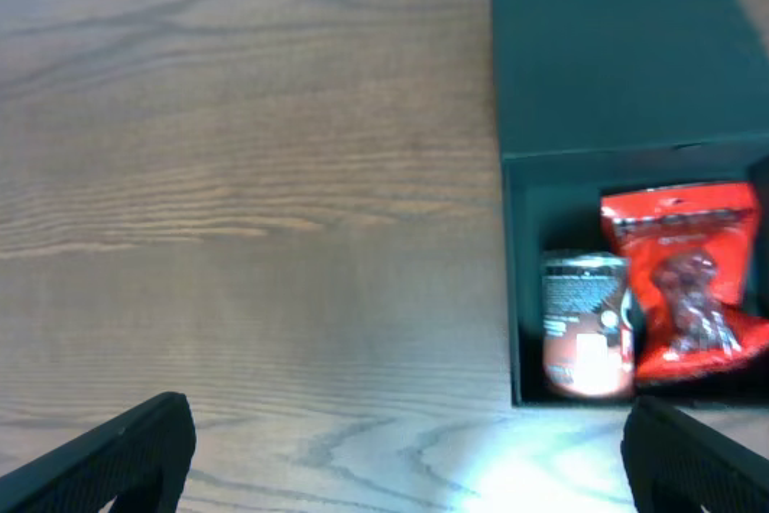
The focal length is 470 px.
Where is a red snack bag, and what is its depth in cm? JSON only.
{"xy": [681, 230], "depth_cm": 36.1}
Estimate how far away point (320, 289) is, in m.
0.456
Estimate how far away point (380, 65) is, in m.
0.462
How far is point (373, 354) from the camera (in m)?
0.440
